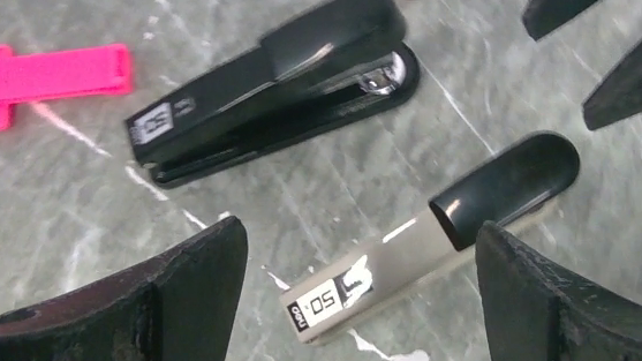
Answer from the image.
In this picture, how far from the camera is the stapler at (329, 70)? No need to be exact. 23cm
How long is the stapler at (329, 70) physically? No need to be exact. 14cm
